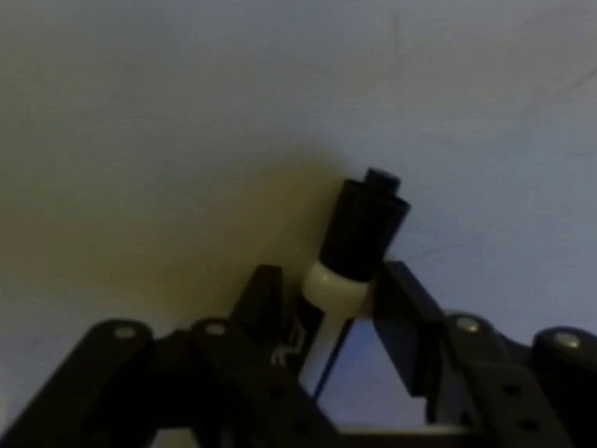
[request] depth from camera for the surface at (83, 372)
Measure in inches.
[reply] Around 4.1 in.
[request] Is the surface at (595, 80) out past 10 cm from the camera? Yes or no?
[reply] Yes.
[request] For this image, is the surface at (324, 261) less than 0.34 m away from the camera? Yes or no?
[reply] Yes.
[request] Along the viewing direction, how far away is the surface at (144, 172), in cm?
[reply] Around 14.7 cm.
